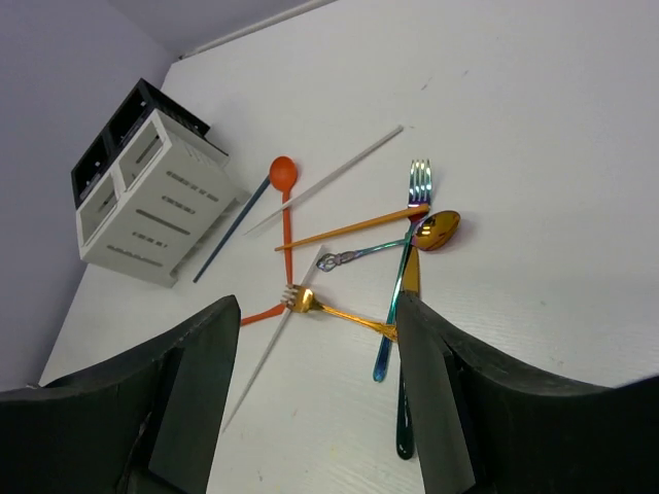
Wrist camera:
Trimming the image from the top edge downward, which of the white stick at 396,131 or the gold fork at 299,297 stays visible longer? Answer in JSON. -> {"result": "the gold fork"}
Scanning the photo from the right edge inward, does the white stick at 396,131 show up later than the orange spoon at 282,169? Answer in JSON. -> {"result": "no"}
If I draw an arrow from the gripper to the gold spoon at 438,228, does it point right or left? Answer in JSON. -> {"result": "right"}
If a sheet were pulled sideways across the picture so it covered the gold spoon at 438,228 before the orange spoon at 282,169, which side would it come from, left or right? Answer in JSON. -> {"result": "right"}
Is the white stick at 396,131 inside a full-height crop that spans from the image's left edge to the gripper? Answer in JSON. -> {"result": "no"}
